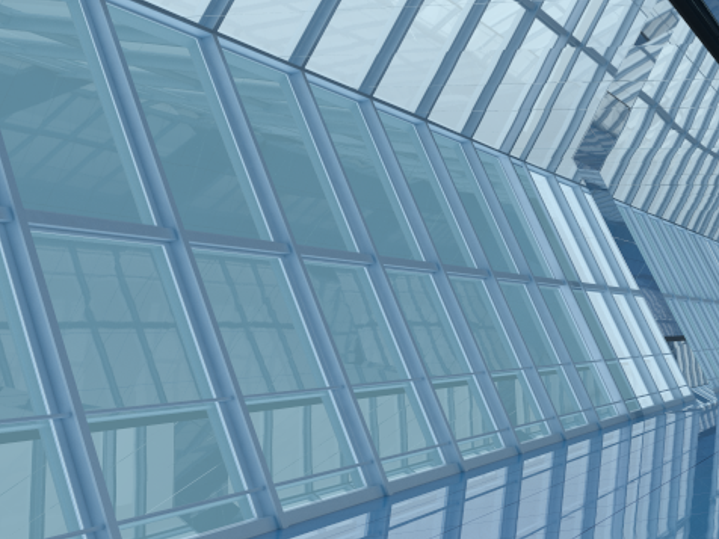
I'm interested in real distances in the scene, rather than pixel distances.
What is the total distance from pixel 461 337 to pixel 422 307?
690 inches

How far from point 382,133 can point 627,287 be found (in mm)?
6924

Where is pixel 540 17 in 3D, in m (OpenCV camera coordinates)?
(1.62, -2.23, 11.34)

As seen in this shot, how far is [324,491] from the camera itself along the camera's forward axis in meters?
33.8

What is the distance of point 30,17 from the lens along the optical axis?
45.4 metres

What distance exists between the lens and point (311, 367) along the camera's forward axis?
113 ft

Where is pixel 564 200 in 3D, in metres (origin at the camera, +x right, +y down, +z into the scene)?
(3.48, -1.16, 22.03)

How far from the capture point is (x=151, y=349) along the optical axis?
3885 centimetres

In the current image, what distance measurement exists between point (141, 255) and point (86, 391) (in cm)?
421

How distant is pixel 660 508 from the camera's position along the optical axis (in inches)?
274

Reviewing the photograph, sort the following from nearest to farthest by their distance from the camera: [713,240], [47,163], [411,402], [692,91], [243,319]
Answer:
[692,91], [411,402], [243,319], [713,240], [47,163]

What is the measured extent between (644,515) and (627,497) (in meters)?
1.13

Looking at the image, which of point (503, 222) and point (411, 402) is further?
point (411, 402)

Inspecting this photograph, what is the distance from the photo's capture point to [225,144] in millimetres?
39053

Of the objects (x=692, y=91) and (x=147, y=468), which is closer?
(x=692, y=91)

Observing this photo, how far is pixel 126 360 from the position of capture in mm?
39556

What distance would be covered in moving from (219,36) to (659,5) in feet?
15.0

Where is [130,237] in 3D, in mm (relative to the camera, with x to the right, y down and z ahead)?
(-1708, -269, 10016)

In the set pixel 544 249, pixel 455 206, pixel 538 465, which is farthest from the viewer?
pixel 544 249

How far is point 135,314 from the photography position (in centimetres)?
3952

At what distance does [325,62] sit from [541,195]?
885cm

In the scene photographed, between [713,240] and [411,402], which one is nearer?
[411,402]

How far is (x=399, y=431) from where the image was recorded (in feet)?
106
